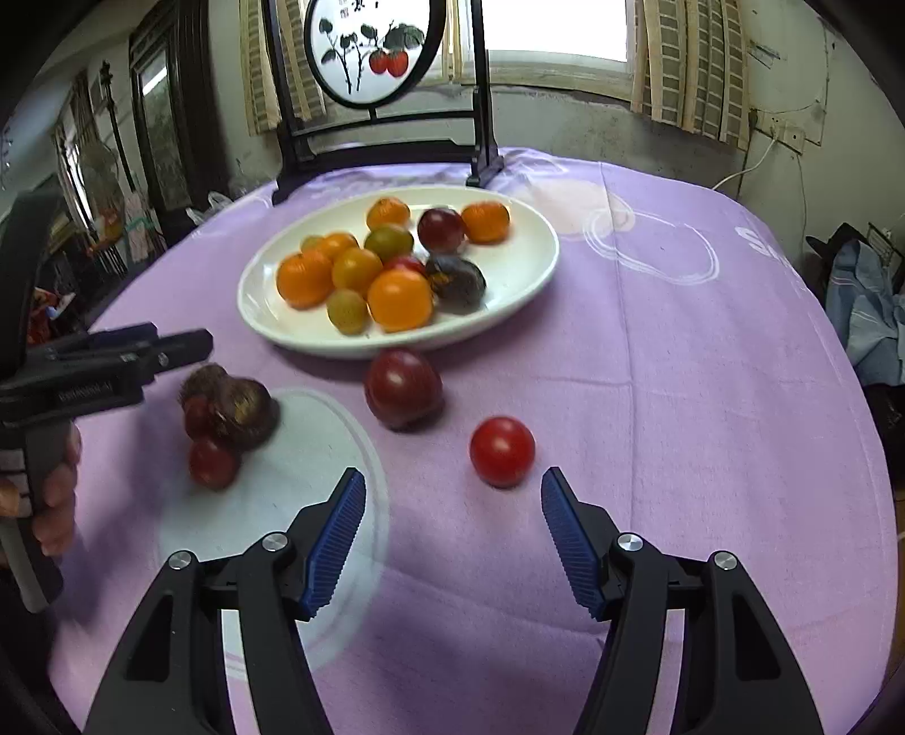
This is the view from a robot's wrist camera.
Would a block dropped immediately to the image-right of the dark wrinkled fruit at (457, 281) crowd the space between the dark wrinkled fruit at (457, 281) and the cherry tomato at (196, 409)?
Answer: no
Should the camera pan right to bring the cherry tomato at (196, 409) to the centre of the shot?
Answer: no
